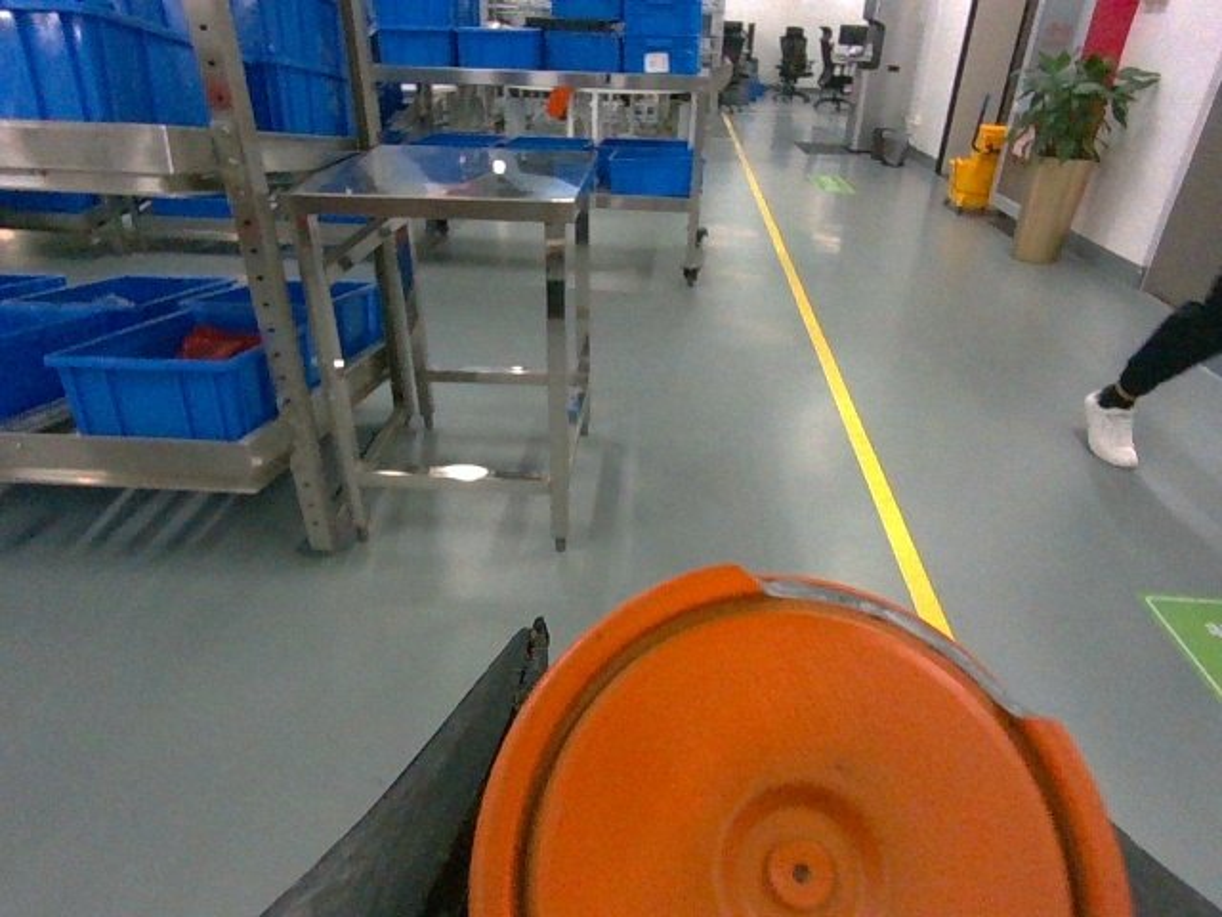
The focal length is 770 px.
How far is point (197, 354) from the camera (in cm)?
175.0
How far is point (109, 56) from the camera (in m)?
1.16
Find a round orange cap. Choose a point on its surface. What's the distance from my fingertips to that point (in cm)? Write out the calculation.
Where the fingertips would meet: pixel (693, 650), depth: about 10.1 cm
Round orange cap: pixel (804, 746), depth: about 7.0 cm
Ahead = object depth - fingertip depth = 7.0 - 10.1 = -3.1 cm
Right of the fingertips: about 0.7 cm
Down from the fingertips: about 0.2 cm
Total distance = sqrt(ahead^2 + right^2 + down^2) = sqrt((-3.1)^2 + 0.7^2 + 0.2^2) = 3.2 cm
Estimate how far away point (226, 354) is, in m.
1.73
